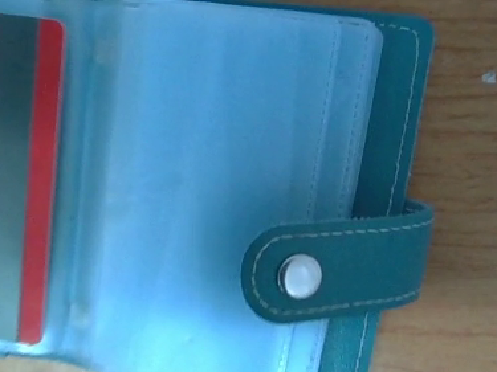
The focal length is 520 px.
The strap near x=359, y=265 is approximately 2.1cm in width.
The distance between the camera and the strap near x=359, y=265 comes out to 11.0cm.
